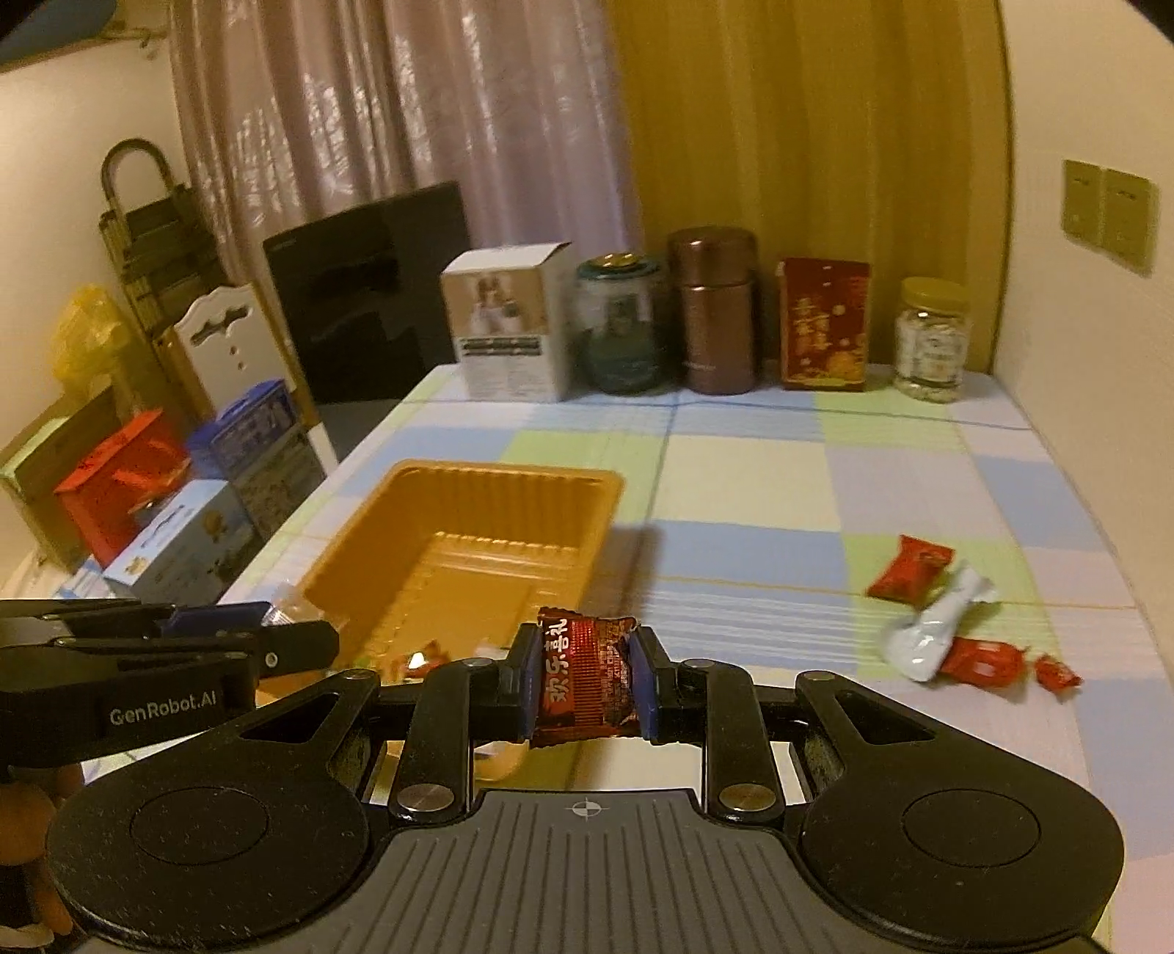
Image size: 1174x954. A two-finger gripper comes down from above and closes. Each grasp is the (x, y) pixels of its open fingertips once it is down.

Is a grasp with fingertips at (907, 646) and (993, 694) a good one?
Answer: No

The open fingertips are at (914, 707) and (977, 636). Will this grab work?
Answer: Yes

